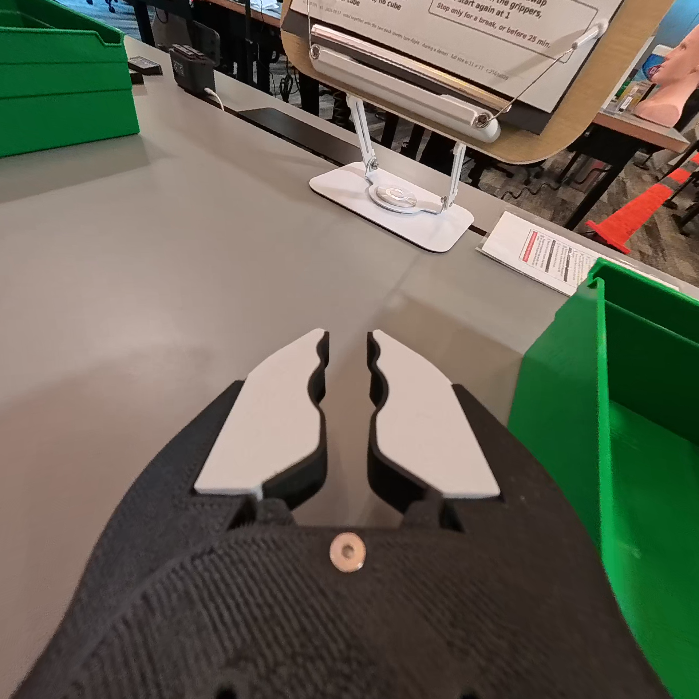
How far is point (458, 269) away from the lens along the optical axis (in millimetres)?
368

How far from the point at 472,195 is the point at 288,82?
5.702 ft

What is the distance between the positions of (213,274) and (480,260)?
32.8 cm

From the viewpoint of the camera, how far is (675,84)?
1.219m

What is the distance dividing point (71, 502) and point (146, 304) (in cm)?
14.5

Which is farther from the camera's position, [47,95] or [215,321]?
[47,95]

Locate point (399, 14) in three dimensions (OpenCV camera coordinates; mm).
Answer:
(45, -305, 267)

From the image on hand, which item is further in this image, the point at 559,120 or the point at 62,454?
the point at 559,120

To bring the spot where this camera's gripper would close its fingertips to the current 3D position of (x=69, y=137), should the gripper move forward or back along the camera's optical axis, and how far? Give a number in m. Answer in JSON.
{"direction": "forward", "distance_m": 0.206}

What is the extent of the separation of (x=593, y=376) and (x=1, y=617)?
0.932 feet

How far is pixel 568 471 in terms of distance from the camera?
12.5 cm

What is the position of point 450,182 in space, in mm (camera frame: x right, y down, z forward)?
(130, -214, 376)

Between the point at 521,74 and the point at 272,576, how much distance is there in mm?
369

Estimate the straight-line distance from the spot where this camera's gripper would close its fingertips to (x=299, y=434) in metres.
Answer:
0.076

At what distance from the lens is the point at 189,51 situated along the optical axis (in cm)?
53.4

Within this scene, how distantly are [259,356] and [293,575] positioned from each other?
0.194 m

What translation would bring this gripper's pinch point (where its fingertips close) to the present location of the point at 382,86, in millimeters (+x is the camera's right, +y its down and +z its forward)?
(32, -247, 138)

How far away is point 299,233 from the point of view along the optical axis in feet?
1.134

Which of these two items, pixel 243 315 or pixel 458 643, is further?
pixel 243 315

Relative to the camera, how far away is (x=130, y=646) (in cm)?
4.0

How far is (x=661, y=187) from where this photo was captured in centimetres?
206.0

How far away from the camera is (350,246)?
350 mm

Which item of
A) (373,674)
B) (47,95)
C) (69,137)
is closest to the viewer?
(373,674)

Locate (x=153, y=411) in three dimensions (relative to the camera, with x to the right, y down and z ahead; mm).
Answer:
(-125, 39, 187)

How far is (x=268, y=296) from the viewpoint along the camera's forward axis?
27.1cm

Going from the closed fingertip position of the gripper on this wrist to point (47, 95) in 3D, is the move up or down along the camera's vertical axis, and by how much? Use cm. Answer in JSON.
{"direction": "up", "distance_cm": 26.6}

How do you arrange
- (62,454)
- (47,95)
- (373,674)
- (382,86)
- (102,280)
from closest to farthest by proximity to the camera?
(373,674) → (62,454) → (102,280) → (382,86) → (47,95)
